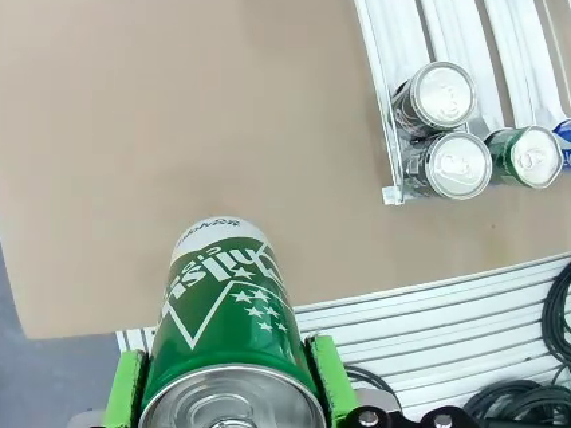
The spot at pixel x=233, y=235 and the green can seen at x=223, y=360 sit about 3.4 in from each other.
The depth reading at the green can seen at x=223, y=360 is 4.6 in.
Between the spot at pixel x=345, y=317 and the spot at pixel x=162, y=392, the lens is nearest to the spot at pixel x=162, y=392.
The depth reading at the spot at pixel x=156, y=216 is 21.2 in.
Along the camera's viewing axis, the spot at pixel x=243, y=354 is 4.6 in out.
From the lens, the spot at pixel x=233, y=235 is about 7.8 in away.
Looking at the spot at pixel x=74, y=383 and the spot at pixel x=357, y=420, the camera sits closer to the spot at pixel x=357, y=420.
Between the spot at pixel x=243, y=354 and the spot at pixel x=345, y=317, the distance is 23.2 in.
